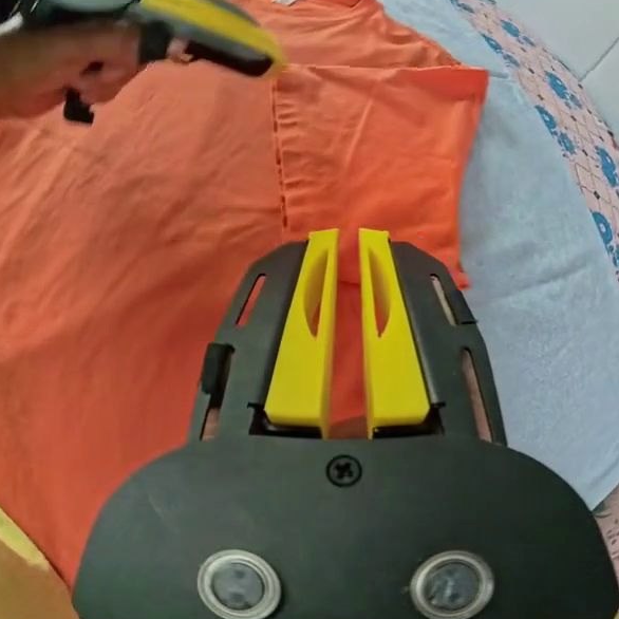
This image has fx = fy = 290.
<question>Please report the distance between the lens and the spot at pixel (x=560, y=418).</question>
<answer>0.178 m.</answer>
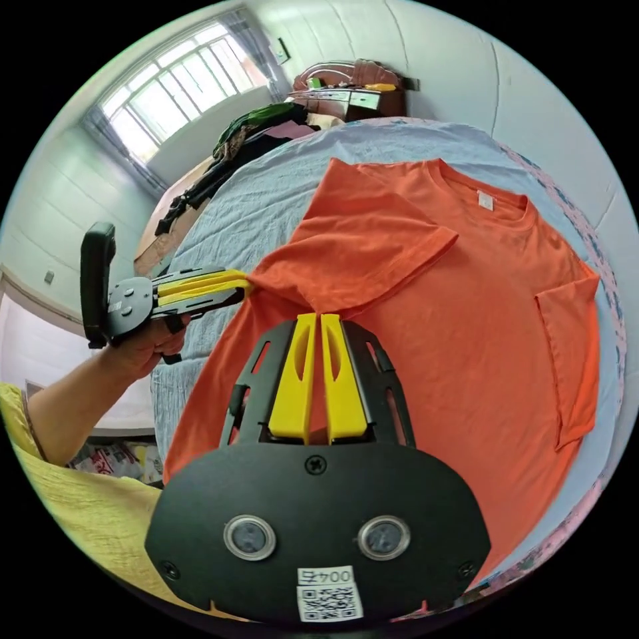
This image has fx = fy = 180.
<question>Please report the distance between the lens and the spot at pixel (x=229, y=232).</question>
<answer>0.284 m.</answer>
